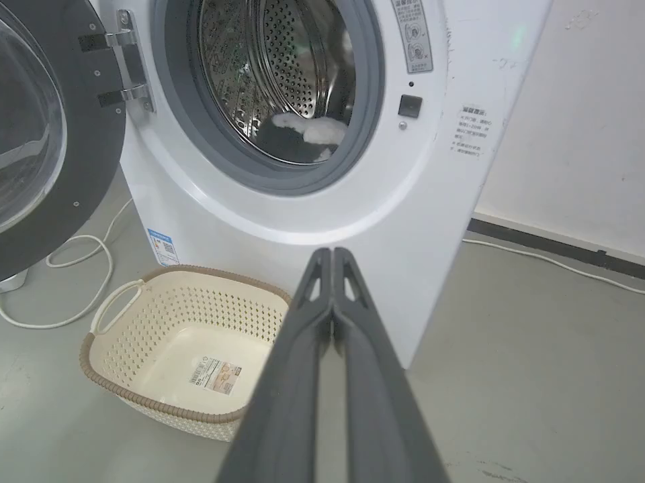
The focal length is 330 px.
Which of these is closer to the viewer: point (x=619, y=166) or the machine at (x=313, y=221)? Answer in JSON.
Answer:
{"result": "machine at (x=313, y=221)"}
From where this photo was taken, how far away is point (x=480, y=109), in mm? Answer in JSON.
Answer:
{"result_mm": 310}
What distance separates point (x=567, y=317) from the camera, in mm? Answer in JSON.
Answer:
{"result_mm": 743}
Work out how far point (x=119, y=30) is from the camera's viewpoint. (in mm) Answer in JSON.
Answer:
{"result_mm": 456}
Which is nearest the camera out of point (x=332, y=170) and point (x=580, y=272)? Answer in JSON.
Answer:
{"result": "point (x=332, y=170)"}
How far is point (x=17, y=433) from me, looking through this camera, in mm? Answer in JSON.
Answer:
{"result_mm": 522}
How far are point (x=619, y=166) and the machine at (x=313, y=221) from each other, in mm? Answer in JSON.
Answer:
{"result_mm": 734}
